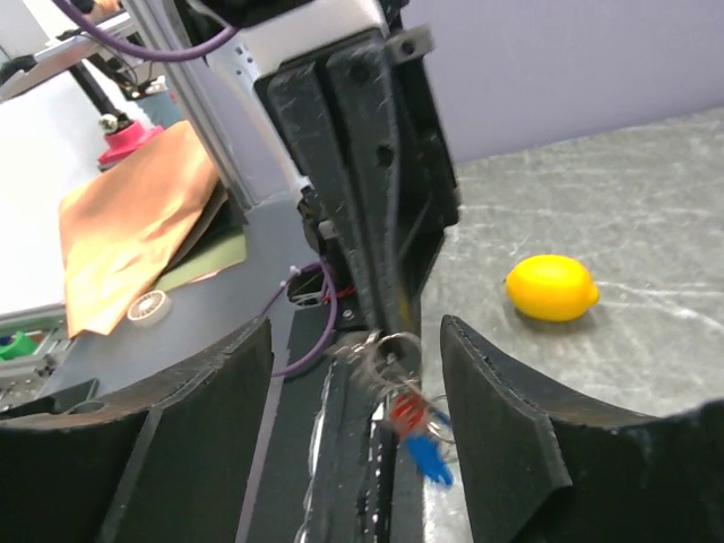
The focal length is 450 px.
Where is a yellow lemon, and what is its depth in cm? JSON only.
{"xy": [553, 286], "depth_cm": 43.2}
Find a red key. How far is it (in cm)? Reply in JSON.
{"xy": [406, 411], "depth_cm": 18.6}
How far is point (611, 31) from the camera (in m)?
0.651
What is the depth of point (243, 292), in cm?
65.4
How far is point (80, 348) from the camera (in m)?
0.665
